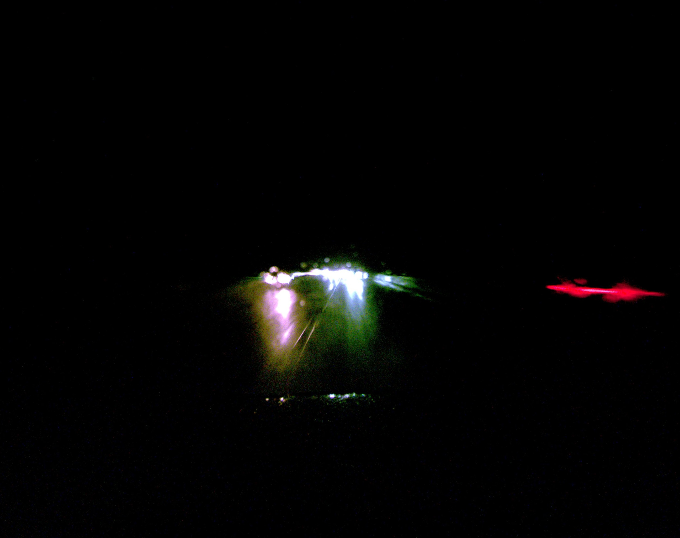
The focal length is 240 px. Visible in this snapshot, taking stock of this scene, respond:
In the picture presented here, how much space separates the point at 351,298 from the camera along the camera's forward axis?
525 inches

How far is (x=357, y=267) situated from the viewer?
3.75 metres

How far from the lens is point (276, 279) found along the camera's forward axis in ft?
77.6

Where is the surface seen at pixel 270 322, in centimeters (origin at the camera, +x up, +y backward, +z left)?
(-167, -784, 234)

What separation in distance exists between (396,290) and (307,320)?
10516mm

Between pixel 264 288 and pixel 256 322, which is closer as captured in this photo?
pixel 256 322

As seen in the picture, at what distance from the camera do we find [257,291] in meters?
19.6

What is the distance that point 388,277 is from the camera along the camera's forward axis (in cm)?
2322

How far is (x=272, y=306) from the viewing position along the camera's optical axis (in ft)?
37.5

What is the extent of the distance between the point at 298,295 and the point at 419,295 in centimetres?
781

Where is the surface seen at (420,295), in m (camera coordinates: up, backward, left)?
(-1.26, -12.68, -4.20)

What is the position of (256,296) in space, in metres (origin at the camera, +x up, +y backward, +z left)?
(-1.68, -16.38, 5.83)

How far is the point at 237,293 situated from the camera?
1847 cm

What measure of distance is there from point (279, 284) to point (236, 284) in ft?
19.4

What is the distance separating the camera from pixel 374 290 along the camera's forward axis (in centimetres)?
1759

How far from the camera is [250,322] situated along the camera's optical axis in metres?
7.98

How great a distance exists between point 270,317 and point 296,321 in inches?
53.4

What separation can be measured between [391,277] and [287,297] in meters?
10.7

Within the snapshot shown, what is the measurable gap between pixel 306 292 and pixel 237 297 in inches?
186
